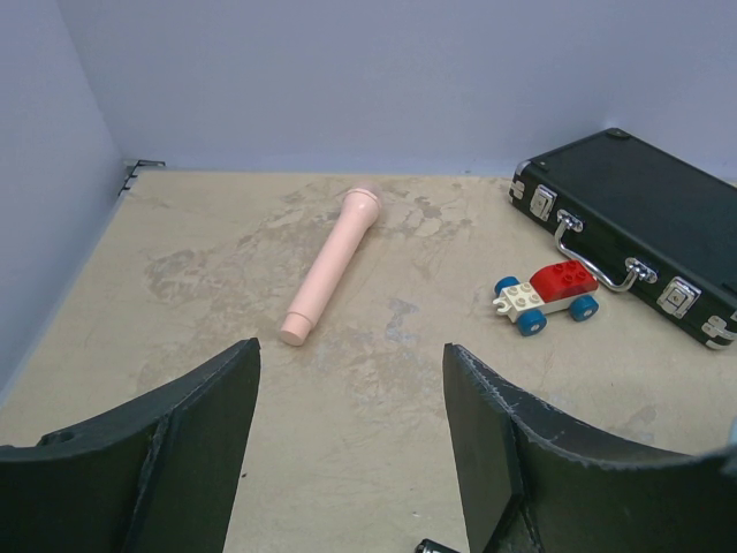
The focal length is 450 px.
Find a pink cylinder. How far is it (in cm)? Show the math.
Location: (362, 204)
Opposite edges: (317, 257), (343, 270)
Span in pixels = √((343 − 317)² + (270 − 257)²) = 29 px
Actual span ≈ 3.1 cm
Distance = focal length × actual span / span in pixels = 450 × 3.1 / 29 = 48.1 cm
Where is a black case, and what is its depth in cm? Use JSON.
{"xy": [628, 210], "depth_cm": 50.2}
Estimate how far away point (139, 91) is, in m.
0.59
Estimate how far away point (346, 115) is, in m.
0.61
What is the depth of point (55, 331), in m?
0.43
